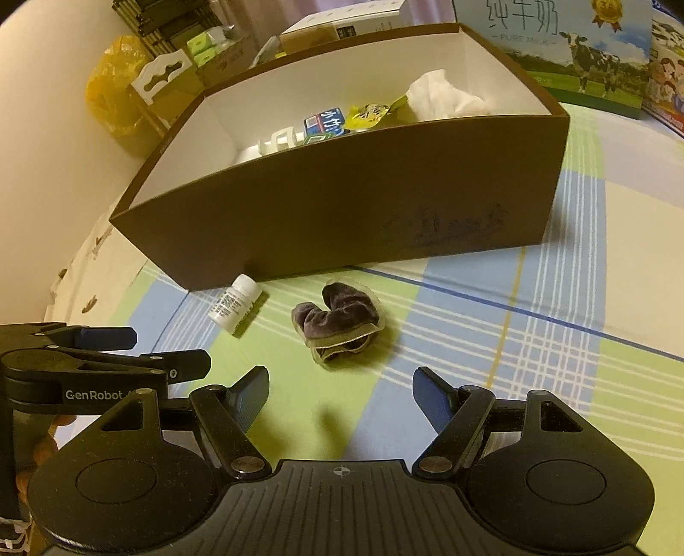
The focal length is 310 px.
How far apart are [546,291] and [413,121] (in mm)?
225

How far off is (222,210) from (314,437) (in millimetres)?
165

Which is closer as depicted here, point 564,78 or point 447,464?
point 447,464

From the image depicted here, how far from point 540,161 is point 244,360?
0.26m

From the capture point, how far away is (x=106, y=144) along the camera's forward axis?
1074 mm

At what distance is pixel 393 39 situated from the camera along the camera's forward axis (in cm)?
27.3

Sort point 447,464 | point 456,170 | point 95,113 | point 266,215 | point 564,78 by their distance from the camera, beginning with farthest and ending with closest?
point 95,113
point 564,78
point 266,215
point 456,170
point 447,464

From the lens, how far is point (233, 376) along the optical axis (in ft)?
0.80

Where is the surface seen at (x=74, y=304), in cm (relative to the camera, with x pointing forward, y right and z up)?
(89.9, -101.8, -3.6)

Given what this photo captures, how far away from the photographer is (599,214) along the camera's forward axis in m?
0.21

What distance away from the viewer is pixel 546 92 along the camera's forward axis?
13.7 cm

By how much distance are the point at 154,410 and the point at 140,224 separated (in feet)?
0.66

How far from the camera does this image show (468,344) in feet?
0.66

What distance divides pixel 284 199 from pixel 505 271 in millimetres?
166

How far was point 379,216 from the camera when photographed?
8.10 inches

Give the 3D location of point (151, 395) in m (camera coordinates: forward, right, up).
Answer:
(0.077, -0.055, -0.029)

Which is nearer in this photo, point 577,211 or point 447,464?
point 447,464

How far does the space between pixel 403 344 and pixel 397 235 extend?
0.252 feet

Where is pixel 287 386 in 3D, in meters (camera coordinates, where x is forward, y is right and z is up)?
(0.223, -0.039, -0.066)

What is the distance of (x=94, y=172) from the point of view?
1081 mm

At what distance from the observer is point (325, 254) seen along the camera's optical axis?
245 millimetres

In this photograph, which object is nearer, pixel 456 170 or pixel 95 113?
pixel 456 170

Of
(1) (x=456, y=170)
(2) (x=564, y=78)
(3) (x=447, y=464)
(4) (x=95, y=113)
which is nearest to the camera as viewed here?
(3) (x=447, y=464)
